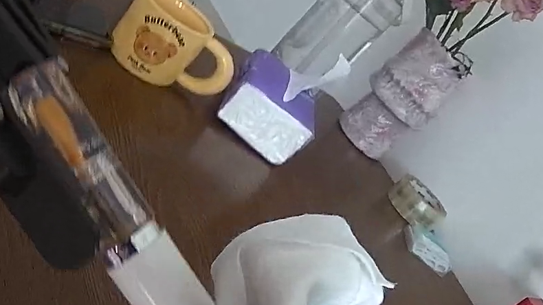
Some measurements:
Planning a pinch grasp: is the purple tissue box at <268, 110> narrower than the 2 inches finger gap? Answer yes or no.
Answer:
No
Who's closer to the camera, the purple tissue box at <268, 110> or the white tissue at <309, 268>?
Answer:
The white tissue
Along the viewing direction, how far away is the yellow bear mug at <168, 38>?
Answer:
19.7 inches
